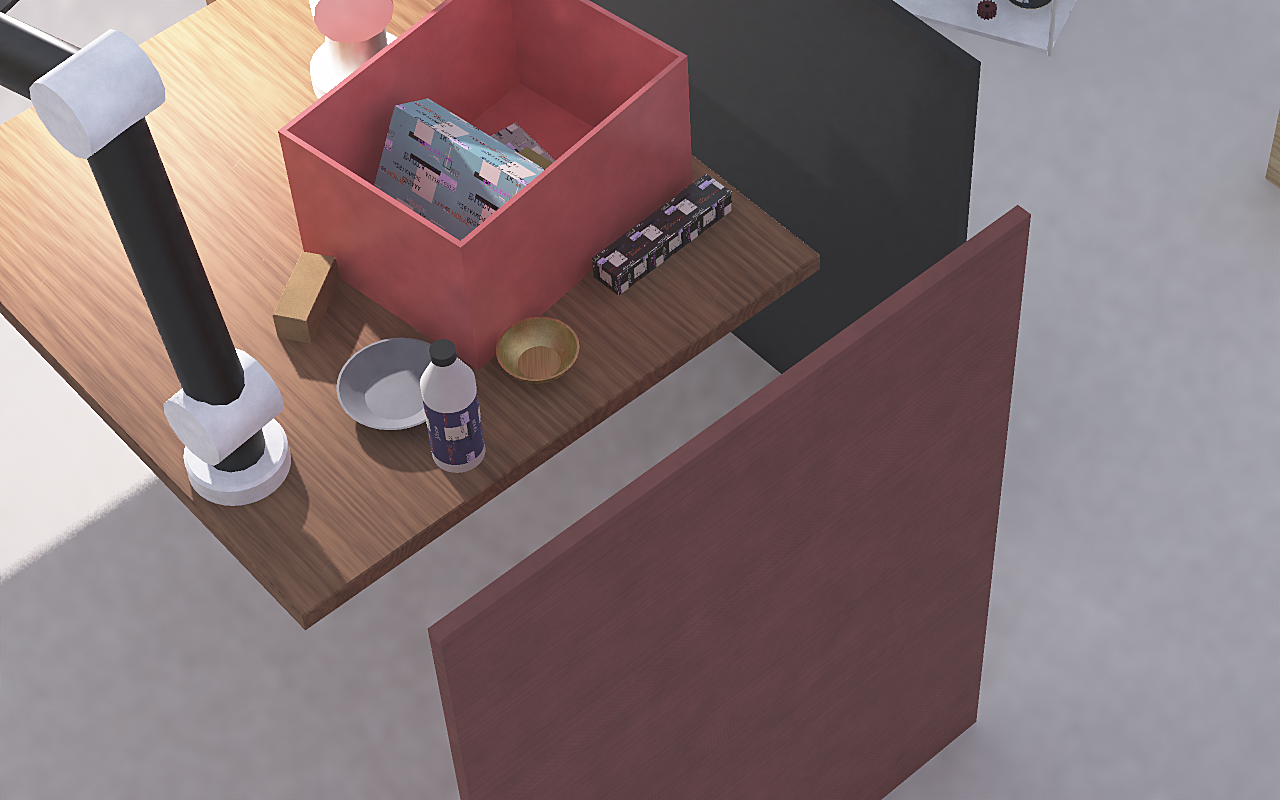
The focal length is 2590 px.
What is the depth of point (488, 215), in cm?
311.3
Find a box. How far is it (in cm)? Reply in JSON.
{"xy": [662, 234], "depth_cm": 319.5}
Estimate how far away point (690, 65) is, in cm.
371.7
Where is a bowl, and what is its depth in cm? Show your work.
Position in the image: (537, 349)
Opposite edges: (496, 350), (578, 350)
Size in pixels = 578 − 496 = 82 px
True size ≈ 9.9 cm
Depth = focal length × true size / size in pixels = 2590 × 9.9 / 82 = 312.7 cm
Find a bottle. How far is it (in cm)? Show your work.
Position in the image: (452, 410)
Opposite edges: (424, 410), (478, 401)
Size in pixels = √((478 − 424)² + (410 − 401)²) = 55 px
True size ≈ 6.2 cm
Depth = focal length × true size / size in pixels = 2590 × 6.2 / 55 = 292.0 cm
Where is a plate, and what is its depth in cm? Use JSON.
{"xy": [385, 384], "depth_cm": 310.5}
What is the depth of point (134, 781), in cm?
362.3
